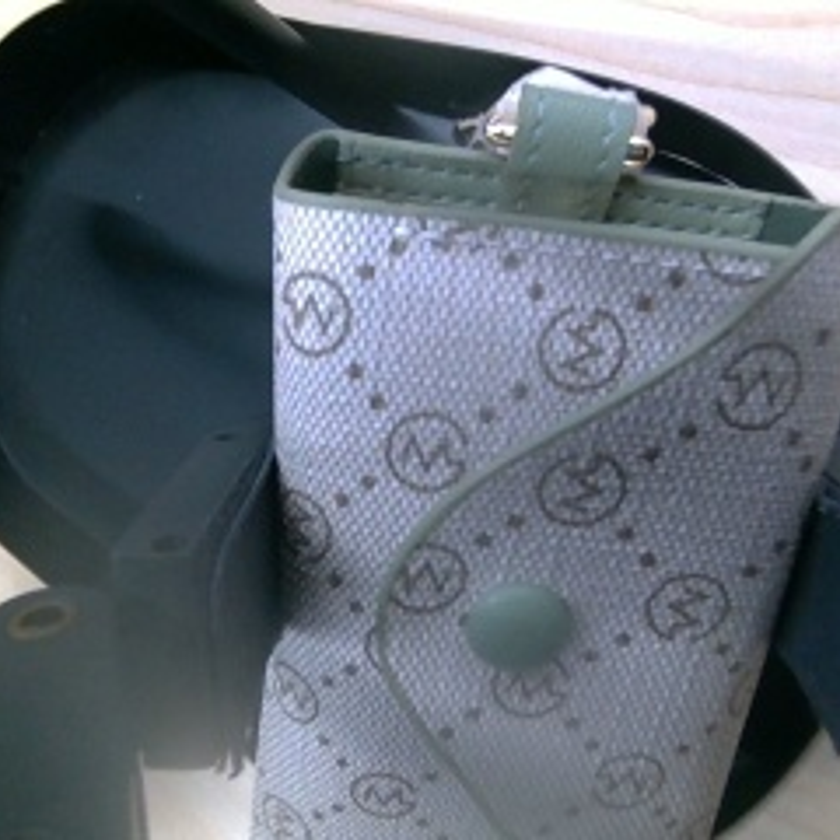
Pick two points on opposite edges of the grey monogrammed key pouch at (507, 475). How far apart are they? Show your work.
Actual size ≈ 5.2 cm
Edge pixels: (280, 469), (812, 485)
Size in the image = √((812 − 280)² + (485 − 469)²) = 532 px
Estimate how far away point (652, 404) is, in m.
0.067
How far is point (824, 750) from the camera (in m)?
0.138
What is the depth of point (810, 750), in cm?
13.7
